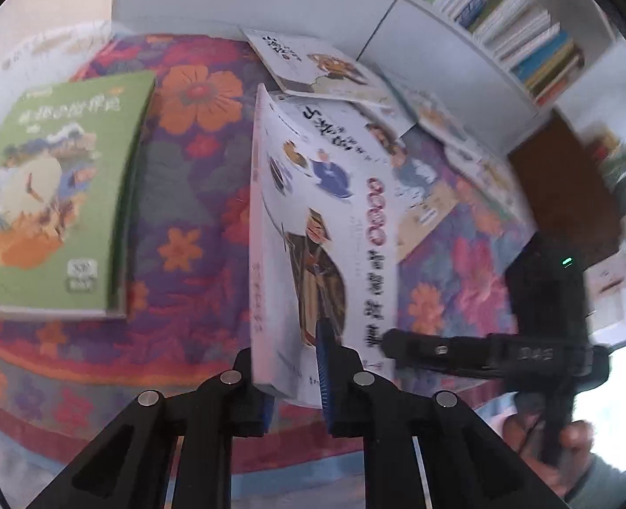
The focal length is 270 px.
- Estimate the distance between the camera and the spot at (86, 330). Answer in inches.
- Approximately 4.5 in.
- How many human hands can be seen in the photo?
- One human hand can be seen.
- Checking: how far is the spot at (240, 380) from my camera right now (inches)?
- Approximately 3.0 in.
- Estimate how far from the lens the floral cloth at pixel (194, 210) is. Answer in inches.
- Approximately 6.9 in.
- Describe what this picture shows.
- A black gripper holds a white illustrated book upright over a colorful flowered cloth, with other books lying around it and a second black device held by a hand on the right.
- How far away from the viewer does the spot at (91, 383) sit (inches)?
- Approximately 4.1 in.
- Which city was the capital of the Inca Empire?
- Cusco
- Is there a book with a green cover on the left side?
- Yes, there is a book with a green cover on the left.
